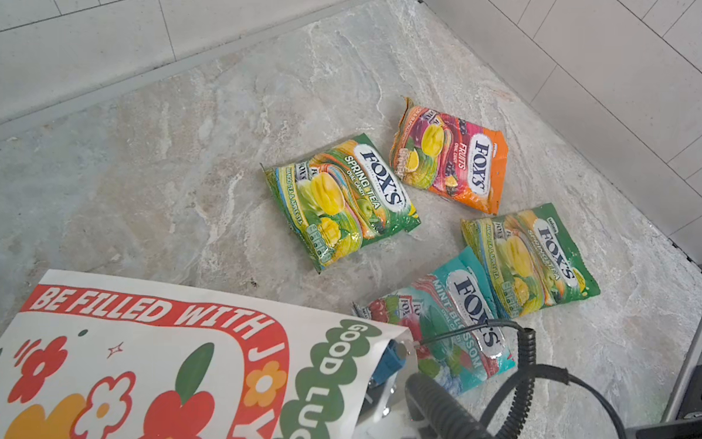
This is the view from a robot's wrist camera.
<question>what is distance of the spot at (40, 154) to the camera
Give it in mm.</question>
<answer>466 mm from the camera.</answer>
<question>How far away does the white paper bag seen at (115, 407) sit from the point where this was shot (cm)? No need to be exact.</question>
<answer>Estimated at 17 cm.</answer>
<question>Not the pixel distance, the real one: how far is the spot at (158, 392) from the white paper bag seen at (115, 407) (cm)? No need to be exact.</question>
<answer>Roughly 2 cm in a straight line.</answer>
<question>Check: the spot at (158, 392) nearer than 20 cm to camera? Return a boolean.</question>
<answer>true</answer>
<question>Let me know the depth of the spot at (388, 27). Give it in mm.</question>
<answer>665 mm.</answer>
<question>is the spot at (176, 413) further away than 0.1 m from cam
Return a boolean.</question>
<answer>true</answer>
